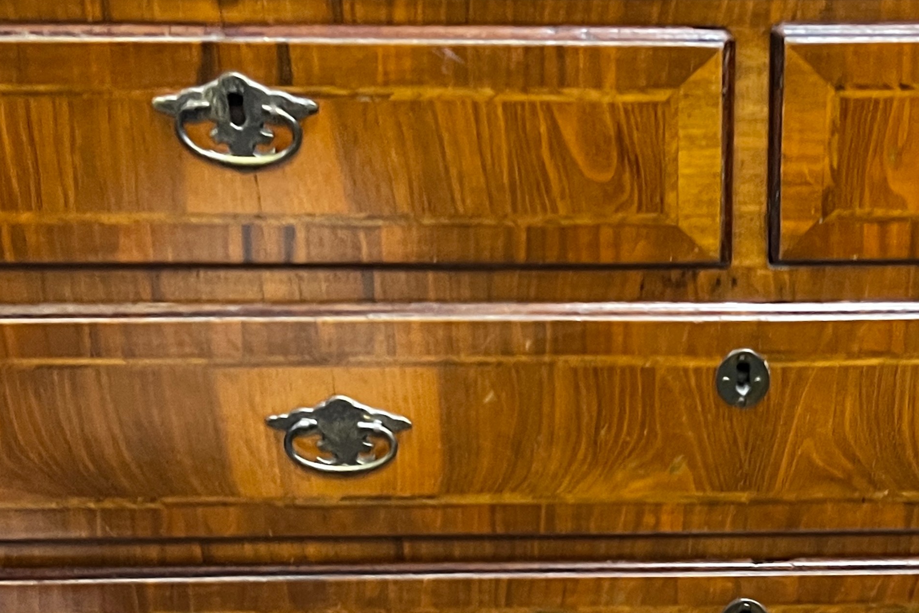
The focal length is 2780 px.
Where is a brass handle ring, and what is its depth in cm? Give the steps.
Position in the image: (238, 120)
Edge pixels: (154, 106), (300, 128)
Span in the image = √((300 − 154)² + (128 − 106)²) = 148 px
Physical span ≈ 7.5 cm
Depth = focal length × physical span ÷ span in the image = 2780 × 7.5 ÷ 148 = 140.9 cm
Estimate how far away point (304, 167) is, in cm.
142.9
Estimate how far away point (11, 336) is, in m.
1.465
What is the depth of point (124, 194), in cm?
143.2
